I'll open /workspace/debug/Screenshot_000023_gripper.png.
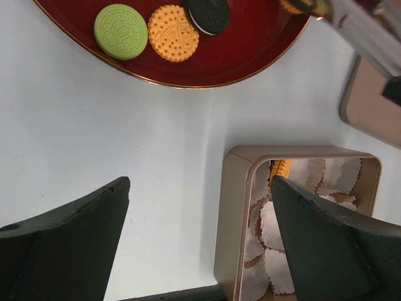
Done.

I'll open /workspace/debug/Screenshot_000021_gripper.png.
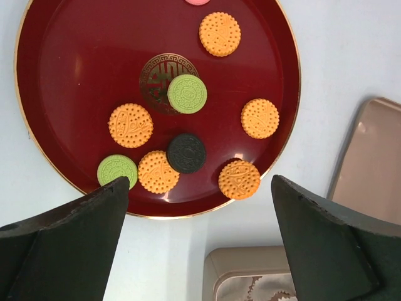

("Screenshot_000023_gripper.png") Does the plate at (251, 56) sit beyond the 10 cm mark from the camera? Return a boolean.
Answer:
true
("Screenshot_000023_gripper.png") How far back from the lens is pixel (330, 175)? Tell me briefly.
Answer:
Close to 32.5 cm.
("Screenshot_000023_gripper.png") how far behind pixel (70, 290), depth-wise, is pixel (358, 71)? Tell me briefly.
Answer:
23.3 cm behind.
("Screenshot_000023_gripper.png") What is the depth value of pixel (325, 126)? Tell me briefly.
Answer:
Roughly 32.2 cm.
